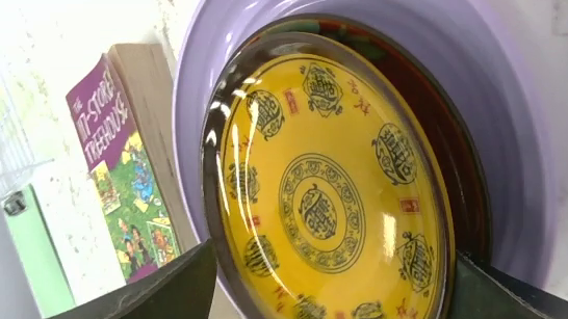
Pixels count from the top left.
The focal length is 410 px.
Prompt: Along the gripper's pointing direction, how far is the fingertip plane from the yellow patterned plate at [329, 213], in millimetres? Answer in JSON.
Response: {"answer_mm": 25}

